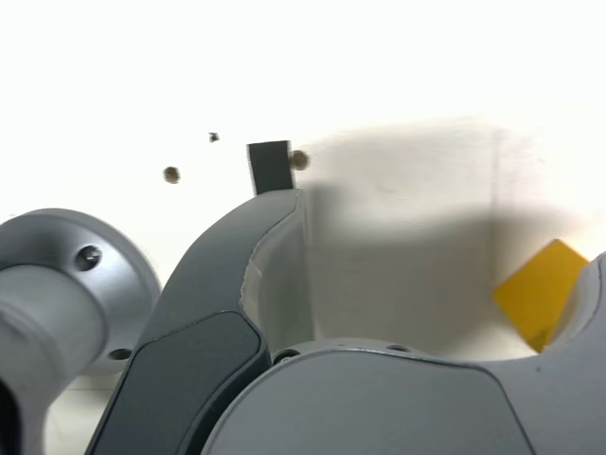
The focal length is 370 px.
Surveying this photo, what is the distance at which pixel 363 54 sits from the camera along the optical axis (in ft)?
0.504

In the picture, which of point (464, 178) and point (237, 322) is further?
point (464, 178)

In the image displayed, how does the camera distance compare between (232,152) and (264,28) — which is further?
(232,152)

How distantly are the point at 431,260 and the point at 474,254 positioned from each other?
2.1 centimetres

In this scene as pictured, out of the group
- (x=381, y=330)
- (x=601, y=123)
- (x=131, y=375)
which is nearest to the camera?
(x=131, y=375)

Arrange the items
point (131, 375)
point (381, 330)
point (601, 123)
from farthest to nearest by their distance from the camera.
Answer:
1. point (381, 330)
2. point (601, 123)
3. point (131, 375)

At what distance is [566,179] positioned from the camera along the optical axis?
0.162 meters

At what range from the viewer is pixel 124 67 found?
16.7 centimetres

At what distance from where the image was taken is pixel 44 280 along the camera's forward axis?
17.7 centimetres

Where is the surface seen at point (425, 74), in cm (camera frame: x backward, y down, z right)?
(-15.4, -6.4, 5.2)

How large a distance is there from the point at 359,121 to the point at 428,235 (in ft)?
0.210

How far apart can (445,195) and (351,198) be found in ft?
0.142

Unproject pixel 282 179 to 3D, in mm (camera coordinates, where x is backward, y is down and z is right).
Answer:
(-177, -23, -8)

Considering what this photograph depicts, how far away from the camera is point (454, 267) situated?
184 millimetres

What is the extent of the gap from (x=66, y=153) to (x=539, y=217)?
23.1 cm

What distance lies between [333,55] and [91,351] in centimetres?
18.3

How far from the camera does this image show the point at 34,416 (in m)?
0.149

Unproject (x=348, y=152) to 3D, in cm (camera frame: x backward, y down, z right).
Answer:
(-16.9, -3.5, 2.2)

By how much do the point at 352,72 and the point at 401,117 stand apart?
28 millimetres

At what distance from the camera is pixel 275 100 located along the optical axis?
164 millimetres

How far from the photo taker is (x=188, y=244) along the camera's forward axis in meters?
0.195

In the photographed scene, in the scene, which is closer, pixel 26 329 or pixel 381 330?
pixel 26 329

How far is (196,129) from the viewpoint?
173 millimetres
